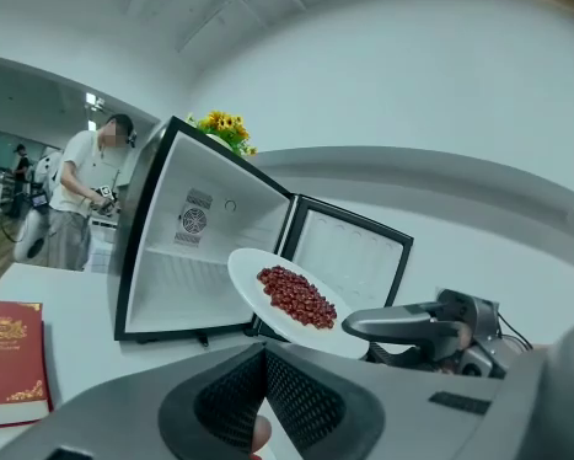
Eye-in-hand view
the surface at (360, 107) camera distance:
66.7 centimeters
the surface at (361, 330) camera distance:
14.6 centimeters
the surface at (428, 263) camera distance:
55.6 centimeters
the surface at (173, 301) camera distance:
45.8 centimeters
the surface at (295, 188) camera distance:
93.2 centimeters
